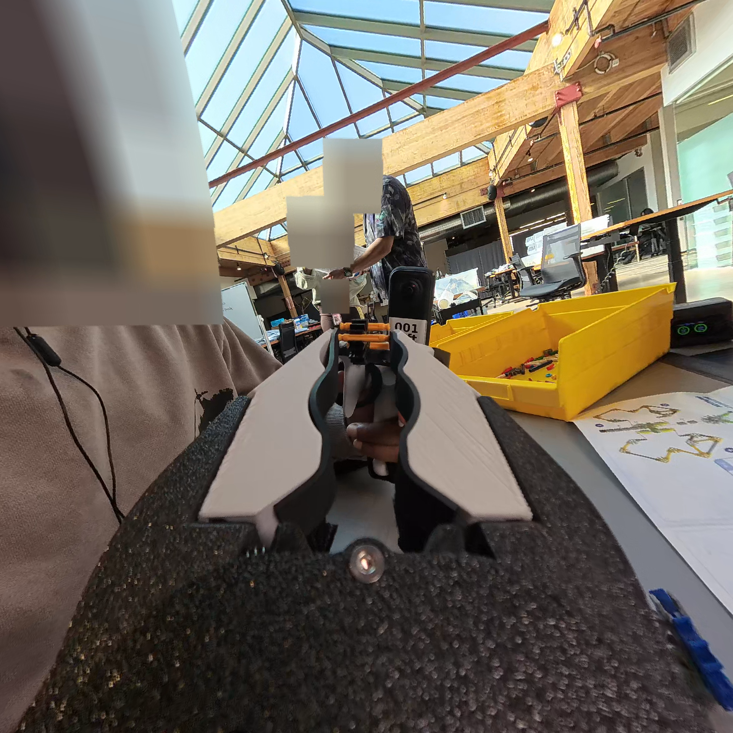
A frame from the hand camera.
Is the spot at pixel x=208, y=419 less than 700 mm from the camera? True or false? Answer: True.
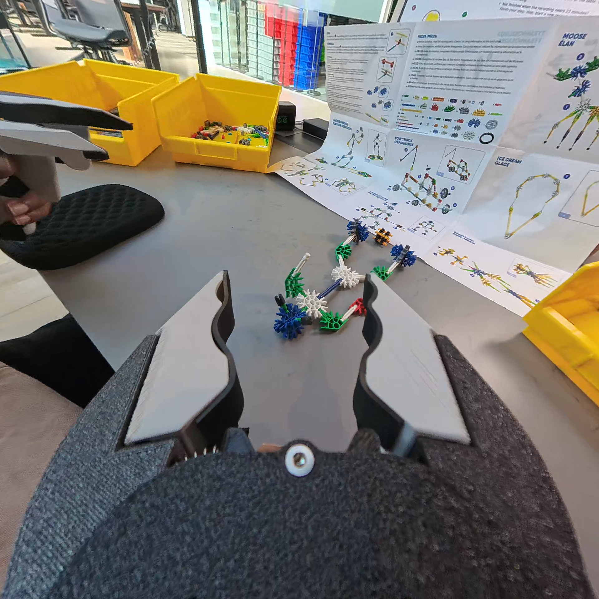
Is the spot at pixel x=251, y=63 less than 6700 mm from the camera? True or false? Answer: True.
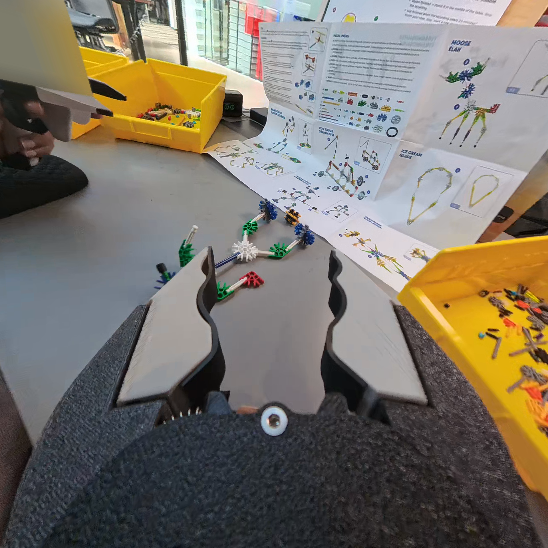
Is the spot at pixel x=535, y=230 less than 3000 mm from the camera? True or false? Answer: True.
